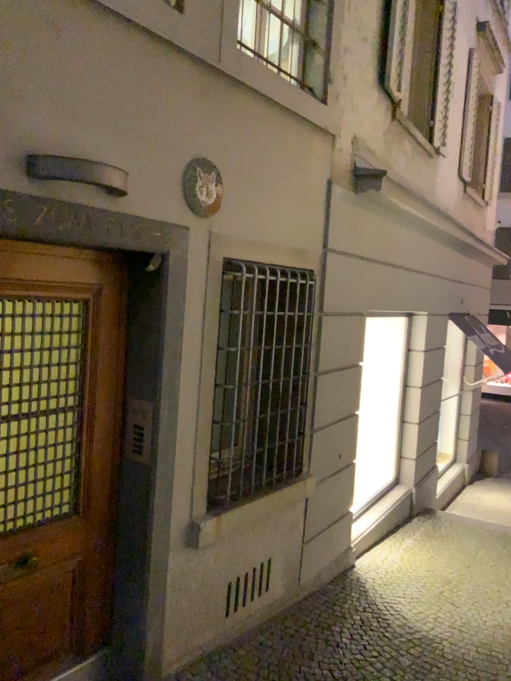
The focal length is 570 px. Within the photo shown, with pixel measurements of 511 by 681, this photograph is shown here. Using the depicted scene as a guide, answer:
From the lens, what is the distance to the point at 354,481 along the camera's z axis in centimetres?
475

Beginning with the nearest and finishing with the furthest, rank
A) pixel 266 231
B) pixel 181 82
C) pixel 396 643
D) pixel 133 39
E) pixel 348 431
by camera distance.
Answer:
1. pixel 133 39
2. pixel 181 82
3. pixel 266 231
4. pixel 396 643
5. pixel 348 431

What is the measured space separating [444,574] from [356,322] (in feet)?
7.30

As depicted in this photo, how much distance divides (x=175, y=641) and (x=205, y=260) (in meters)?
2.01

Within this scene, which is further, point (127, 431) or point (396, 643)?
point (396, 643)

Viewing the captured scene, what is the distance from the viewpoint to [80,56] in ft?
7.11

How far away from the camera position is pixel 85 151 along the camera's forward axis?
2.23 m

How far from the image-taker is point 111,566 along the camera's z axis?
111 inches

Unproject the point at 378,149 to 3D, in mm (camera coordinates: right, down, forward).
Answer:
(968, -1445, 4449)

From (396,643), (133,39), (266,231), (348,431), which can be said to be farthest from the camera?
(348,431)

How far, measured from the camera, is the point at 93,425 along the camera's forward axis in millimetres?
2682

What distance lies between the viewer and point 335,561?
14.7 feet

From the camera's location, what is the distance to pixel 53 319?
7.97 ft

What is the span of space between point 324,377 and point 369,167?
162 centimetres

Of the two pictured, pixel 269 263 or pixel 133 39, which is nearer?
pixel 133 39

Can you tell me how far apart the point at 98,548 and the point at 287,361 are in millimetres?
1507

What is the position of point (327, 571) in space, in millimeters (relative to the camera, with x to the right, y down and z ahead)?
(561, 1839, 4363)

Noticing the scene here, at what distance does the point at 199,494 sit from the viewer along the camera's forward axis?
9.88 ft

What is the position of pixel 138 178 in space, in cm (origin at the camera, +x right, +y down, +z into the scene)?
(-50, -67, 246)

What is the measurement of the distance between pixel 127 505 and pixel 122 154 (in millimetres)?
1637

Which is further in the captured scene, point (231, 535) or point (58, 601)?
point (231, 535)

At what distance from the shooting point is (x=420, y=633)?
3684 millimetres

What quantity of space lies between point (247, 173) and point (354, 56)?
167 cm
